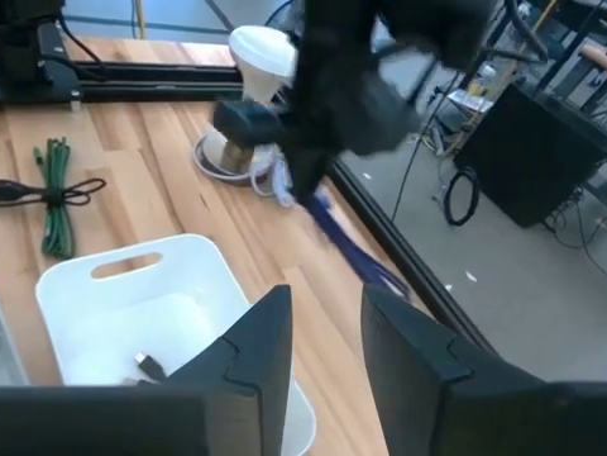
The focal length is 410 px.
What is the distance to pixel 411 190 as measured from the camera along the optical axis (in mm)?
2257

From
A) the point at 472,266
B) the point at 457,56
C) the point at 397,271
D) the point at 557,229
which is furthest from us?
the point at 557,229

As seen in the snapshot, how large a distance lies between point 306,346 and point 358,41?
0.280 meters

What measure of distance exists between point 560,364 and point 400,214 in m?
0.934

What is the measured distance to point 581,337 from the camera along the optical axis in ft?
6.192

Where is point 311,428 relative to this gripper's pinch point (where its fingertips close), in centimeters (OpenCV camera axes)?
(-0.2, 11.7, 16.8)

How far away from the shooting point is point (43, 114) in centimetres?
50.3

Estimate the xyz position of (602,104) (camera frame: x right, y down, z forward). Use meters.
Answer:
(1.982, -0.818, 2.760)

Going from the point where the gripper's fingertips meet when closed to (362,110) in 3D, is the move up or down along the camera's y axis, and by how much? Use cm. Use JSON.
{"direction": "up", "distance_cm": 10.2}

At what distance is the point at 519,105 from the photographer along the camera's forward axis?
7.380 feet

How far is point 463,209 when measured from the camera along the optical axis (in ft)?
7.229

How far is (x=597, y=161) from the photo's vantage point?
80.84 inches

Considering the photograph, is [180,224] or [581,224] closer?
[180,224]

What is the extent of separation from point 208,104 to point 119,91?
0.132m

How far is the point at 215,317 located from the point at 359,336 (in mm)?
159

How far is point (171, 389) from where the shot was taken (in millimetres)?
35

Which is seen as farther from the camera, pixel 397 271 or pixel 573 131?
pixel 573 131

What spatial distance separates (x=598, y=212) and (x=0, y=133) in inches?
127.98

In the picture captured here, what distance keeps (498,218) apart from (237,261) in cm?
222.9

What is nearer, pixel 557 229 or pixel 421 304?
pixel 421 304

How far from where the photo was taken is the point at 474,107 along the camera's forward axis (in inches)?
114.89

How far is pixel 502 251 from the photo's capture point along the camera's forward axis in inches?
84.25

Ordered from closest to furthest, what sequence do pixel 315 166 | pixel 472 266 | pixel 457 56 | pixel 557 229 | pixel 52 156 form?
pixel 457 56 → pixel 315 166 → pixel 52 156 → pixel 472 266 → pixel 557 229

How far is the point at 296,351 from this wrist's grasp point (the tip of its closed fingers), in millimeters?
312

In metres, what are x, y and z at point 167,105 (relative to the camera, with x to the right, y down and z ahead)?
(-0.202, -0.181, 0.602)

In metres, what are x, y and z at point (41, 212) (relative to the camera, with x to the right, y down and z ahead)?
(-0.268, -0.016, 0.408)

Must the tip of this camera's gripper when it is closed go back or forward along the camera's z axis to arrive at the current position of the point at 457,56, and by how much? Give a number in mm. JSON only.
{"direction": "forward", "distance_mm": 158}
